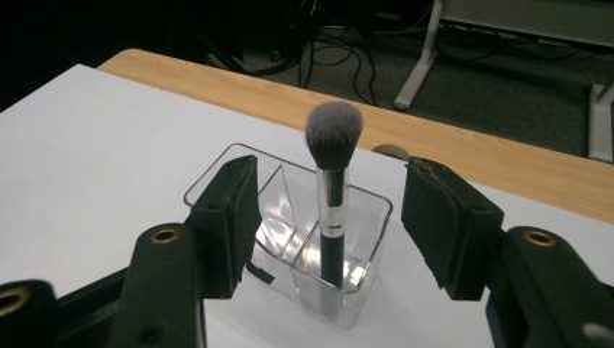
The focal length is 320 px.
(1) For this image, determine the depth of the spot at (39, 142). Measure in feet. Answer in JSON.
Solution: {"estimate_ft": 1.4}
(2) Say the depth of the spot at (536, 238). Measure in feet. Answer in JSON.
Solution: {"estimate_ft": 0.2}
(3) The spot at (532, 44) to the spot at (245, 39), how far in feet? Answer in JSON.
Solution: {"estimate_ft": 5.1}
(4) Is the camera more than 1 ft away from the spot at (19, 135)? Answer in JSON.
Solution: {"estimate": true}
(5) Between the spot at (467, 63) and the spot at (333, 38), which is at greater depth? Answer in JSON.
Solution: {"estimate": "spot at (333, 38)"}
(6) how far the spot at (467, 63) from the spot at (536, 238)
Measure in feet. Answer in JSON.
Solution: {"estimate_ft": 6.0}
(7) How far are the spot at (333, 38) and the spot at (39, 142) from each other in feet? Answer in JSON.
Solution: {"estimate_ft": 5.7}
